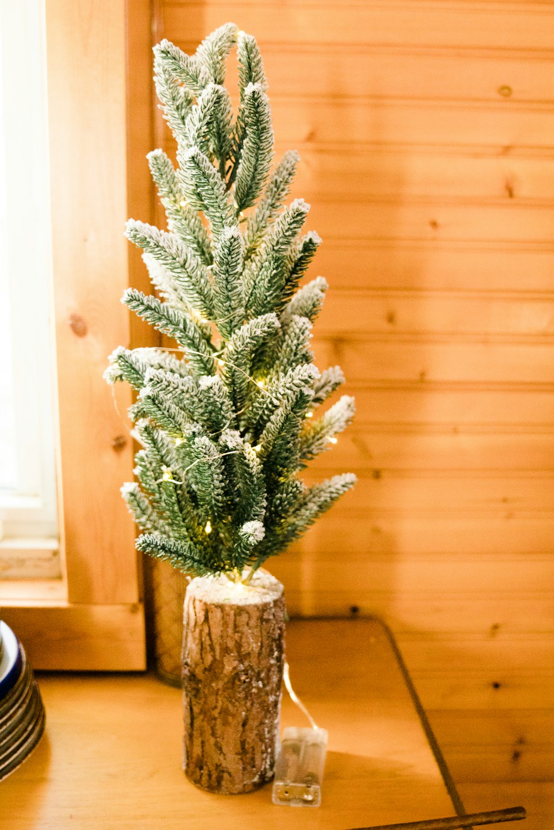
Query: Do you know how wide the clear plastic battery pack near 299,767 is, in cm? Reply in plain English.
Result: The clear plastic battery pack near 299,767: about 3.5 centimeters.
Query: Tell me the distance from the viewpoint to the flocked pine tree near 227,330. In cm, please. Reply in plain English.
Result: 67.5 centimeters or so.
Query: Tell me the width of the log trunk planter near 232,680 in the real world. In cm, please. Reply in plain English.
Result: The log trunk planter near 232,680: about 6.8 centimeters.
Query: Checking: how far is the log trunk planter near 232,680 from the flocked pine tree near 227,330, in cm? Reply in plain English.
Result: Approximately 24.4 centimeters.
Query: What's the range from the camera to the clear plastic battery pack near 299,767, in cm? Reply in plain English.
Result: The clear plastic battery pack near 299,767 sits about 71.4 centimeters away.
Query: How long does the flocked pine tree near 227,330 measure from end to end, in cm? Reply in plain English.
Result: Probably 38.0 centimeters.
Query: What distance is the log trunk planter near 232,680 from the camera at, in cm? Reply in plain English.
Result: Maybe 68.0 centimeters.
